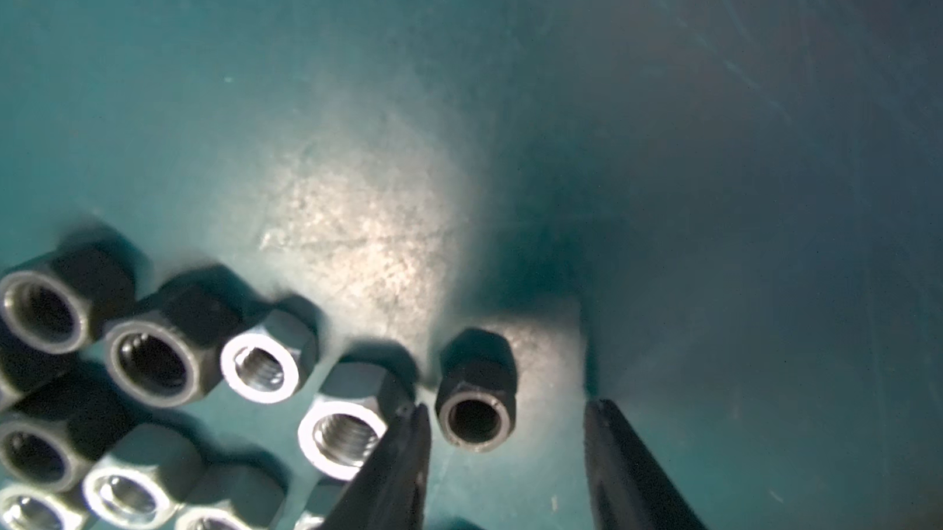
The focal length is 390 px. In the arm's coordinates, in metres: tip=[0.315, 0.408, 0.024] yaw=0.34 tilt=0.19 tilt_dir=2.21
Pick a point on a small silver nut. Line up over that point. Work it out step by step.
Small silver nut: at (267, 360)
Where the gripper would land: (516, 418)
Offset right in the image: about -0.064 m
Offset up in the image: about 0.015 m
Image right, in the arm's axes = (cos(yaw), sin(yaw)) = (cos(0.34), sin(0.34)) = (0.943, 0.333)
Image up, in the arm's axes = (-sin(yaw), cos(yaw)) = (-0.333, 0.943)
Move = offset right * image right + offset up * image up = -0.064 * (0.943, 0.333) + 0.015 * (-0.333, 0.943) = (-0.065, -0.007) m
Goal = tip + move = (0.315, 0.408) + (-0.065, -0.007) = (0.250, 0.401) m
Length of the move = sqrt((-0.065)^2 + (-0.007)^2) = 0.065 m
Already lined up (within 0.02 m)? 0.065 >= 0.02, so no
